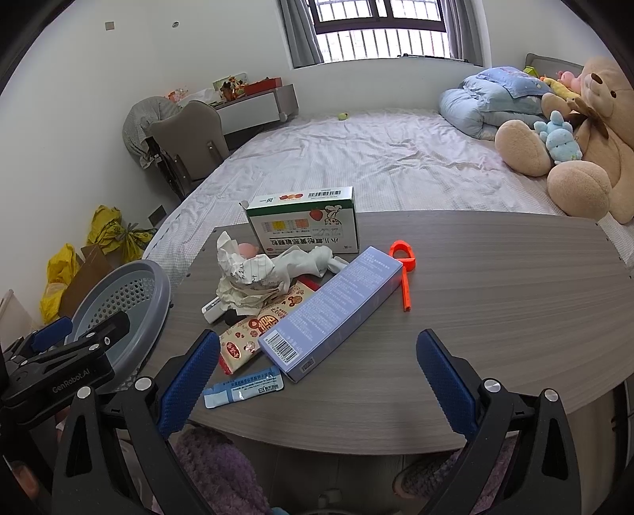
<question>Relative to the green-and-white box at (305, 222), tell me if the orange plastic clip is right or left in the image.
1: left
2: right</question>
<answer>2</answer>
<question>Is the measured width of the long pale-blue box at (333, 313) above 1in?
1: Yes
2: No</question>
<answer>1</answer>
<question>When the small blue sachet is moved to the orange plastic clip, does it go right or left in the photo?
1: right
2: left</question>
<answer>1</answer>
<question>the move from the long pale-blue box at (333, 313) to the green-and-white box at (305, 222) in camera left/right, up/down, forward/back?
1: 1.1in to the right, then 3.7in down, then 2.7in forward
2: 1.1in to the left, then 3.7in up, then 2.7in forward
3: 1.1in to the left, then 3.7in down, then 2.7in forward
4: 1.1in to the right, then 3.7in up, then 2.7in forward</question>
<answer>2</answer>
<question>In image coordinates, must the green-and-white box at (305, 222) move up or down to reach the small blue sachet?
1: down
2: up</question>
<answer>1</answer>
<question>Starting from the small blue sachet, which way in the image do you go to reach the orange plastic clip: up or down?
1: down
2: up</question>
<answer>2</answer>
